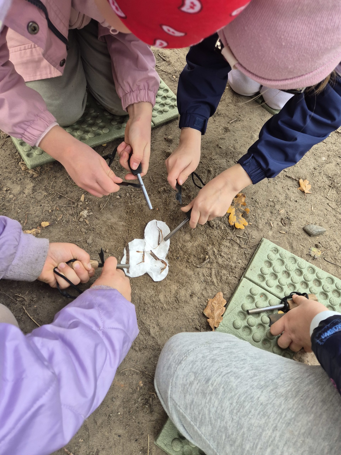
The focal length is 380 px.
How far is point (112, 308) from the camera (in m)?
0.573
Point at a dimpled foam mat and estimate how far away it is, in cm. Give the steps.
Pixel: (102, 126)
Edges: (20, 153), (175, 100)
Apparent span = sqrt((175 - 20)^2 + (153 - 100)^2) = 164 px
True span ≈ 35.0 cm
Distance = focal length * true span / apparent span = 380 * 35.0 / 164 = 81.1 cm
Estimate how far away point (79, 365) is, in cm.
50.0
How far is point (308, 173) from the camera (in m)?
0.855
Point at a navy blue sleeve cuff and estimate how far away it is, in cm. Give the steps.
Pixel: (252, 168)
Edges: (243, 155), (261, 179)
Apparent span = sqrt((261 - 243)^2 + (179 - 155)^2) = 30 px
True span ≈ 5.4 cm
Distance = focal length * true span / apparent span = 380 * 5.4 / 30 = 68.4 cm
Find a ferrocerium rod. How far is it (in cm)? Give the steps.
Pixel: (144, 191)
Edges: (137, 174), (151, 209)
Apparent span = sqrt((151 - 137)^2 + (209 - 174)^2) = 38 px
True span ≈ 6.8 cm
Distance = focal length * true span / apparent span = 380 * 6.8 / 38 = 68.0 cm
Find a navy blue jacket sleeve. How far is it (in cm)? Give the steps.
Pixel: (201, 84)
Edges: (192, 127), (212, 35)
Apparent span = sqrt((212 - 192)^2 + (127 - 35)^2) = 94 px
True span ≈ 17.6 cm
Distance = focal length * true span / apparent span = 380 * 17.6 / 94 = 71.1 cm
